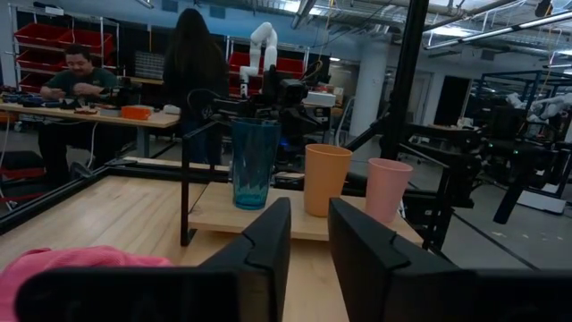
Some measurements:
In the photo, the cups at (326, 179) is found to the right of the gripper.
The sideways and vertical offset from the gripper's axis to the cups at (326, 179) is 2.2 inches to the right and 5.5 inches down.
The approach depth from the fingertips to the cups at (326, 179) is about 14.4 inches.
